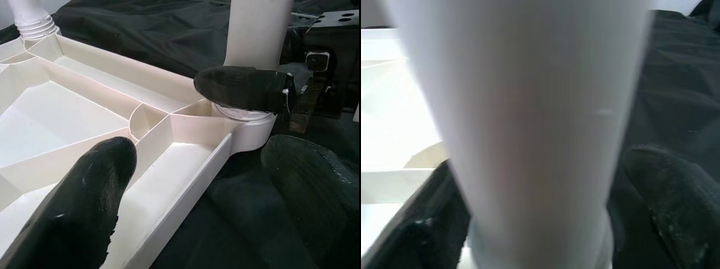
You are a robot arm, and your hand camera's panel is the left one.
**Question:** How far off is the corner socket near 247,118 from whoever took this picture (cm)?
**Answer:** Approximately 17 centimeters.

**Question:** How far off is the spot at 190,236 from whoever took this picture (cm)?
**Answer:** Approximately 17 centimeters.

**Question:** How far off is the spot at 350,234 from whoever took this picture (cm)?
**Answer:** Approximately 6 centimeters.

**Question:** How far off is the spot at 66,118 from whoever took this picture (cm)?
**Answer:** Approximately 26 centimeters.

**Question:** How far off is the spot at 68,136 from whoever took this picture (cm)?
**Answer:** Approximately 24 centimeters.

**Question:** How far off is the spot at 190,259 from whoever took this picture (cm)?
**Answer:** Approximately 16 centimeters.

**Question:** does the spot at 315,224 exceed 10 centimeters in distance from the camera
**Answer:** Nope.

